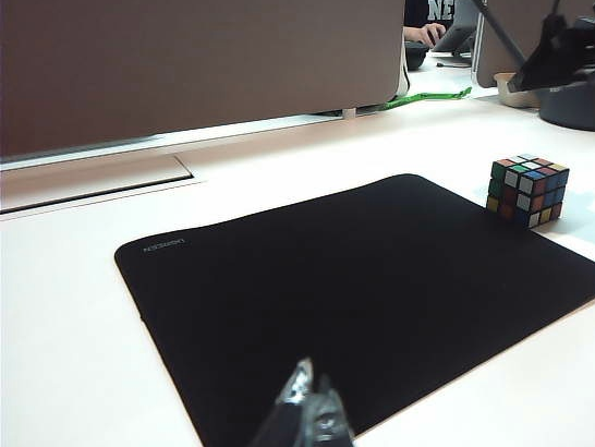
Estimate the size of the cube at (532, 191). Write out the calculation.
Actual size ≈ 7.6 cm
Endpoints: (489, 182), (562, 198)
Apparent size = √((562 − 489)² + (198 − 182)²) = 75 px
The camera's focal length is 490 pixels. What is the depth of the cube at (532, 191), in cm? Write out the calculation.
Distance from the camera = focal length × actual size / apparent size = 490 × 7.6 / 75 = 49.7 cm
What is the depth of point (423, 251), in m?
0.467
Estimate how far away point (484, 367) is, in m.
0.337
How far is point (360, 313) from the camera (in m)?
0.381
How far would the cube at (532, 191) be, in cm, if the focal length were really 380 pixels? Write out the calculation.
Distance from the camera = focal length × actual size / apparent size = 380 × 7.6 / 75 = 38.5 cm
